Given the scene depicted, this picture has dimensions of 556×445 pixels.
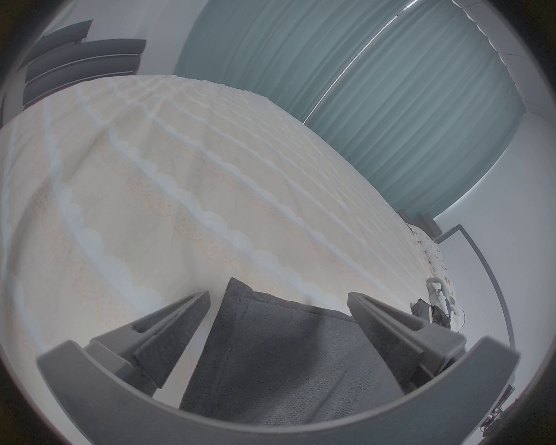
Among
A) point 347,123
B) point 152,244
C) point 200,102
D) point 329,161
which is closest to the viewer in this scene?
point 152,244

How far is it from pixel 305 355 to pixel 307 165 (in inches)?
13.76

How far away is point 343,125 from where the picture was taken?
103.1 centimetres

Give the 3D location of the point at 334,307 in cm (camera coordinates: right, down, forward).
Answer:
(5.9, 8.9, 13.8)

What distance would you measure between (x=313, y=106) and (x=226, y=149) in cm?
123.2

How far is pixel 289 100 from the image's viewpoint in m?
1.047

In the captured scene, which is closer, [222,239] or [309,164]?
[222,239]

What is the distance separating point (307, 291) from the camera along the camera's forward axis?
13.3 cm

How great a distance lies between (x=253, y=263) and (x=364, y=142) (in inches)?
54.44

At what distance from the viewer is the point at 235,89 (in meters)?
0.579

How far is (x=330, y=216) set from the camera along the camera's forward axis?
25.1cm

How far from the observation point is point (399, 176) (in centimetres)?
109.5

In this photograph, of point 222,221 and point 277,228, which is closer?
point 222,221

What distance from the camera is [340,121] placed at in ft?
3.357

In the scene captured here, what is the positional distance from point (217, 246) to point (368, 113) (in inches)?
55.05

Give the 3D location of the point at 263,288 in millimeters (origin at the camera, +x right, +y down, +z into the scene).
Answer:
(-12, 52, 112)

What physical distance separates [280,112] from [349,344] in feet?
3.047

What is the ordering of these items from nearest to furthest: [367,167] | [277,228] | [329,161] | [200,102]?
[277,228] < [200,102] < [329,161] < [367,167]

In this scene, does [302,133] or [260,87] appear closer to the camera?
[302,133]

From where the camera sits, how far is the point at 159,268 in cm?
7.8

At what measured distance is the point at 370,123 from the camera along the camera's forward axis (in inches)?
37.07

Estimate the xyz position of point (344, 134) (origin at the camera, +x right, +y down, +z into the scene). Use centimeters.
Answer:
(55.4, -73.4, 107.6)

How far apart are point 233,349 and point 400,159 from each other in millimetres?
1552
